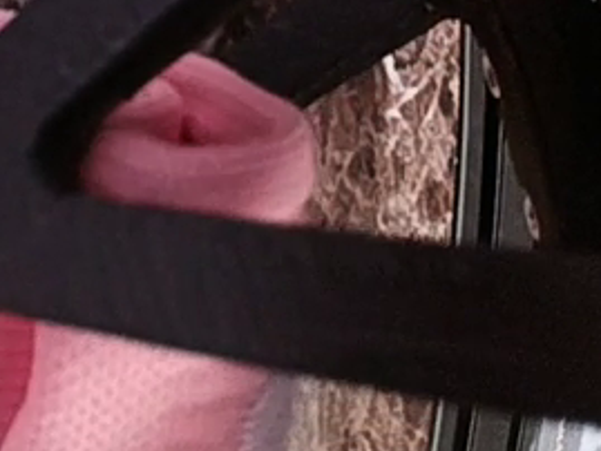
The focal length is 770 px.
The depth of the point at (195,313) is 5.0 centimetres.
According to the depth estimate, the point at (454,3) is 9.1 centimetres from the camera.
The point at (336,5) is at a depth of 9.4 centimetres.
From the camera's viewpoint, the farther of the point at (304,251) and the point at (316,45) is the point at (316,45).
